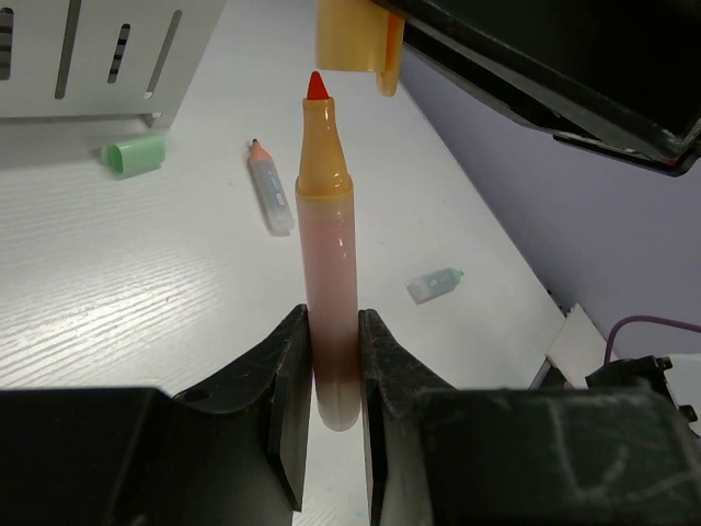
Q: How far into the scene is the point at [34, 223], counting from the camera in inches?
A: 10.6
Q: What's the camera's distance to the point at [563, 244] in inches?
A: 27.4
Q: How much distance separates the camera from the point at [71, 106] in inches?
A: 11.5
